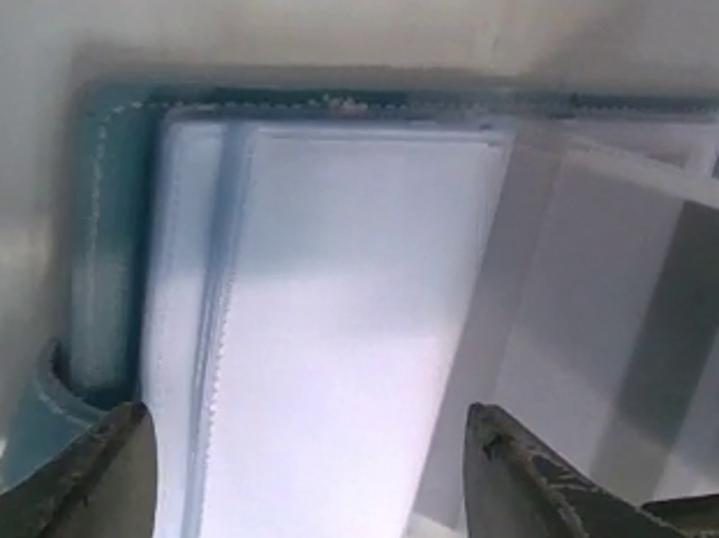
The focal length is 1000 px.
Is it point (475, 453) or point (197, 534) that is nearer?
point (475, 453)

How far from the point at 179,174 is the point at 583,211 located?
83mm

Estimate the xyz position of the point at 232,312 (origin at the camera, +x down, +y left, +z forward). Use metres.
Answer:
(0.007, 0.021, 0.160)

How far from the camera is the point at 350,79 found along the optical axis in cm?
16.9

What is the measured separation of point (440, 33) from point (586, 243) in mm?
50

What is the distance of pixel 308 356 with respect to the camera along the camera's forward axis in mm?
173

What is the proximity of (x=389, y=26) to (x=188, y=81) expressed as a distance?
3.8 cm

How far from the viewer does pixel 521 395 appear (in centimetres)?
20.8

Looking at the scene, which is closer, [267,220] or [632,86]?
[267,220]

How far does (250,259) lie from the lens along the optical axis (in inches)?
6.23

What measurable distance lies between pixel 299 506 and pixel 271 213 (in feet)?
0.20

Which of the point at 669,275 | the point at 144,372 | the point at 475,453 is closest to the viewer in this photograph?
the point at 475,453

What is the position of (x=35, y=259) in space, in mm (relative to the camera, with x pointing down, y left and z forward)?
(-1, 49, 148)

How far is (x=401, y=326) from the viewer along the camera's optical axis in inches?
7.33

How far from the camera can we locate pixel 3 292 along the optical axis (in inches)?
5.80

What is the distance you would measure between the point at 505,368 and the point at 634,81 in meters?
0.07

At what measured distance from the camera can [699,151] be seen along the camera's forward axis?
0.22 meters

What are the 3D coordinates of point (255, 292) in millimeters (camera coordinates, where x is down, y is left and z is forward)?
(4, 17, 161)

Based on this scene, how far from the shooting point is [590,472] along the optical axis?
0.20 m

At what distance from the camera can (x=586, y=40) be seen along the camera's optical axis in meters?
0.20

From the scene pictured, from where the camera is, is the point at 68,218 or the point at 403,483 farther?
the point at 403,483

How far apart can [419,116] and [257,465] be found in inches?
2.67

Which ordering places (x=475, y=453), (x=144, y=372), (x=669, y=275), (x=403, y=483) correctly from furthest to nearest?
(x=403, y=483) > (x=669, y=275) > (x=144, y=372) > (x=475, y=453)
